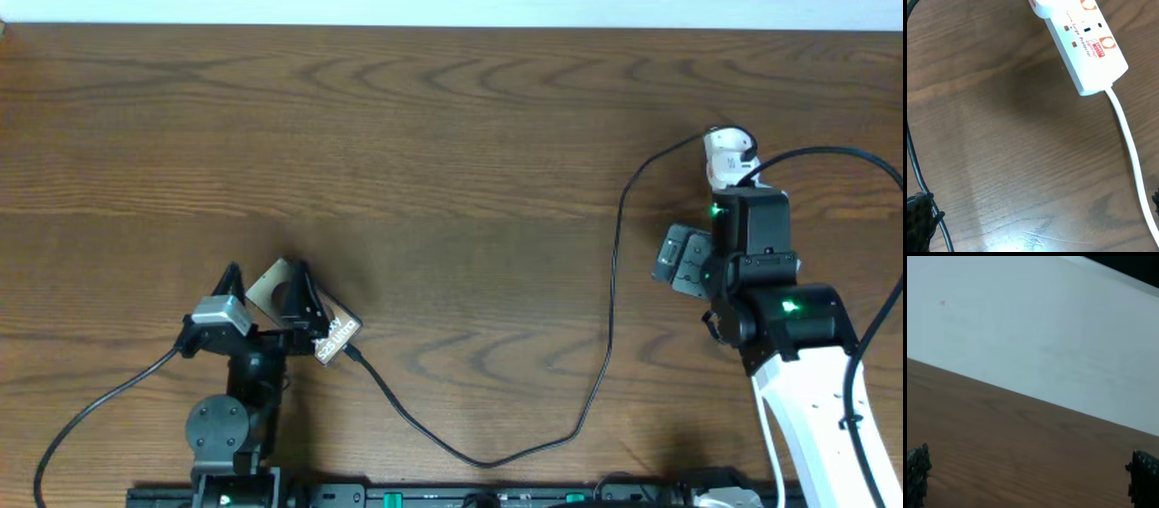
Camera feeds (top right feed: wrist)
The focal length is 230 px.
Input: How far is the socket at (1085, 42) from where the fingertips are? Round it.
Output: 22 cm.
